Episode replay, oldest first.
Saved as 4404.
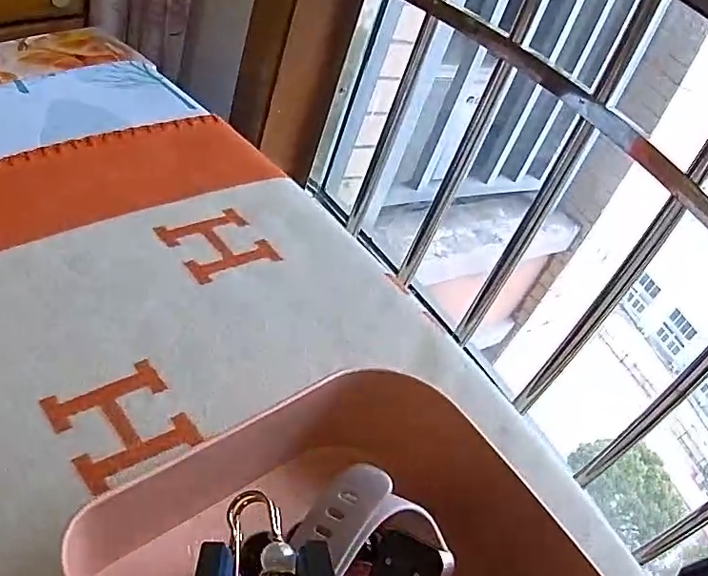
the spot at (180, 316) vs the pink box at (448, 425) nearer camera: the pink box at (448, 425)
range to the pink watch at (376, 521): 5 in
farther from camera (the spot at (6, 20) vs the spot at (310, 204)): the spot at (6, 20)
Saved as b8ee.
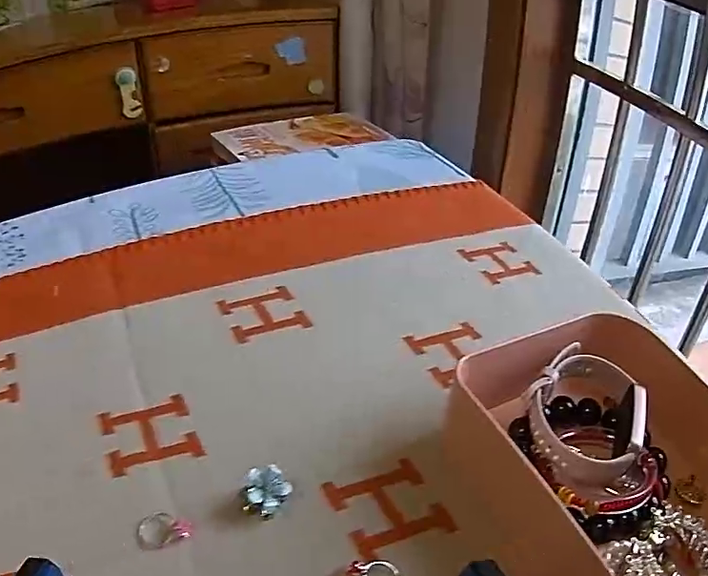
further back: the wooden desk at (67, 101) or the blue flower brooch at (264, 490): the wooden desk
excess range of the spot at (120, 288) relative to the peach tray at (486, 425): 5 in
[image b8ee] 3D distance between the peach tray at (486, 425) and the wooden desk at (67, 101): 35 in
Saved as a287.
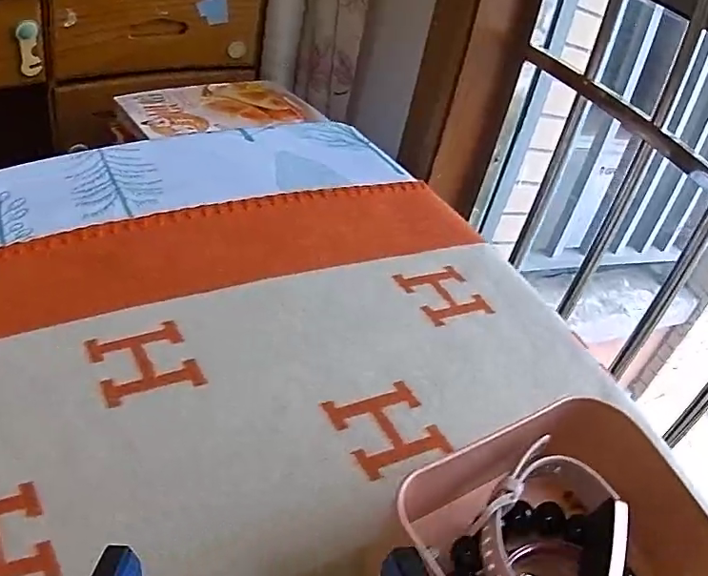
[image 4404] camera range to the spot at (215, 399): 8 in
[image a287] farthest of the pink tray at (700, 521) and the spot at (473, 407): the spot at (473, 407)
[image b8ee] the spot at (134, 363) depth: 12 in
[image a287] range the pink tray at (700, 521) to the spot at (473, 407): 5 in
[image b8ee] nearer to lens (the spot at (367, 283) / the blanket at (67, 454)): the blanket at (67, 454)
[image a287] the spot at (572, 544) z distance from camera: 8 in
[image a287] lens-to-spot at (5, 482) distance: 8 in
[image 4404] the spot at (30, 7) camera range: 28 in
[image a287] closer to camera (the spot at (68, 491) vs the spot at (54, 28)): the spot at (68, 491)
